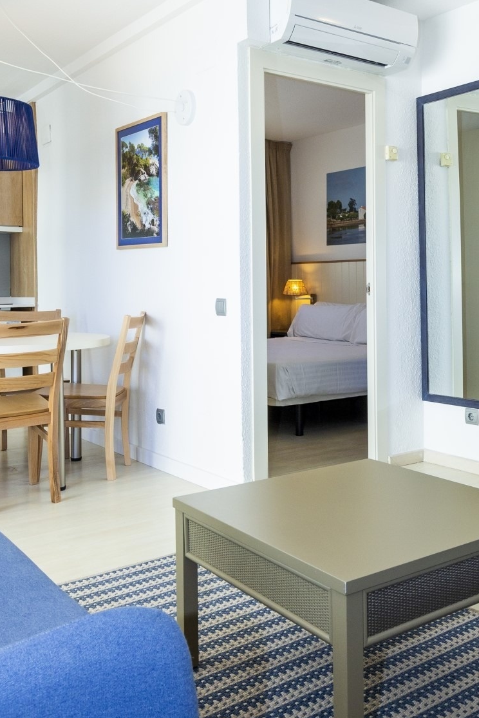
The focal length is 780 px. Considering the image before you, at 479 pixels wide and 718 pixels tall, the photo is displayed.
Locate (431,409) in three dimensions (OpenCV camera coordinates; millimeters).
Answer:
(1114, 285, 4473)

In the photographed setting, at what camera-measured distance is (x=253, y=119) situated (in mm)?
3678

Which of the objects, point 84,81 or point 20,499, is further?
point 84,81

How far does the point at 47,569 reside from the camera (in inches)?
114

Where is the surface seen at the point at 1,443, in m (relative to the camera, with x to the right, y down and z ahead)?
(-1.45, 0.51, 4.87)

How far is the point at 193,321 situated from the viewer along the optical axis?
13.4 feet

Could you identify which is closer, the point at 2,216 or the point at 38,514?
the point at 38,514

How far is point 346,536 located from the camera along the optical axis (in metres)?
1.76

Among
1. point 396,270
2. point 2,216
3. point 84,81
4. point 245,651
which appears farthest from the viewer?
point 2,216

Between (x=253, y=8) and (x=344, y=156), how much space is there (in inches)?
150

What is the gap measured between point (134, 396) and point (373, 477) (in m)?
2.65

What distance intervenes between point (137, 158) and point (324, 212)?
10.8 ft

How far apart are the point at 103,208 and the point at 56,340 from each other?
143 centimetres

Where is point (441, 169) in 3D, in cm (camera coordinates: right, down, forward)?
(115, -108, 431)

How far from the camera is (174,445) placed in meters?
4.34

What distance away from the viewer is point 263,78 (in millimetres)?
3687

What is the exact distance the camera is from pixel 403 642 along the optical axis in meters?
2.30

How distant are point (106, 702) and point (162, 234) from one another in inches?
142

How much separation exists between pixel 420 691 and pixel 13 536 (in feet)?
6.21

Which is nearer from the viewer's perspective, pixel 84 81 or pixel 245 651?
pixel 245 651

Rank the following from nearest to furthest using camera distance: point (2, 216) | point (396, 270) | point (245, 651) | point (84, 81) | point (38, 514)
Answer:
1. point (245, 651)
2. point (38, 514)
3. point (396, 270)
4. point (84, 81)
5. point (2, 216)

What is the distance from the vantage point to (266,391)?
4.01 metres

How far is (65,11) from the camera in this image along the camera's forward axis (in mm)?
4215
